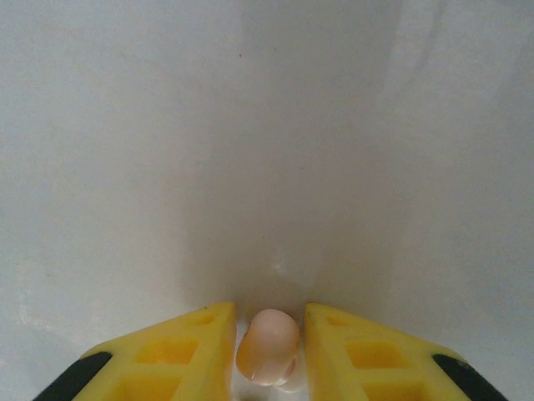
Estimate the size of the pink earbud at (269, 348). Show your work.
Real size ≈ 2.0 cm
Edges: (254, 383), (285, 312)
Apparent size = √((285 - 254)² + (383 - 312)²) = 77 px
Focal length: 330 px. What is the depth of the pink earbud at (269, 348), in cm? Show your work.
Depth = focal length × real size / apparent size = 330 × 2.0 / 77 = 8.6 cm
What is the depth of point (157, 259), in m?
0.087
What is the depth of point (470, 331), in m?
0.086
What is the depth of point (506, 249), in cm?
7.4
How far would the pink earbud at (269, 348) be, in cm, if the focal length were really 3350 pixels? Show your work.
Depth = focal length × real size / apparent size = 3350 × 2.0 / 77 = 87.0 cm
